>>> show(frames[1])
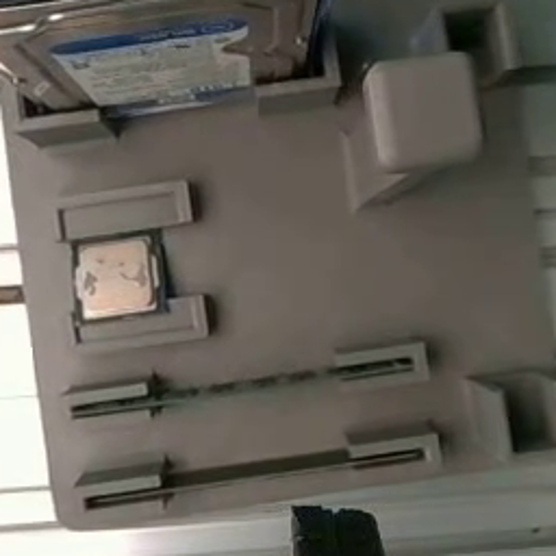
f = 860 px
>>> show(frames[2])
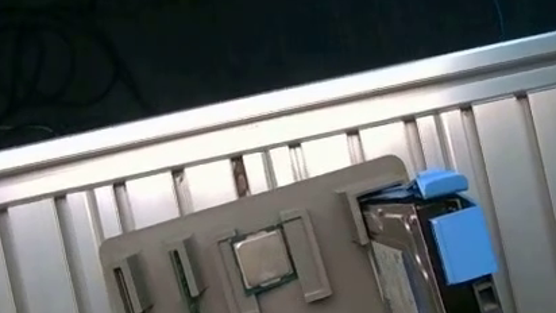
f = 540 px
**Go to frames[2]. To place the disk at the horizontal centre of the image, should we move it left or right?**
left

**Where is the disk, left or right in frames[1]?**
left

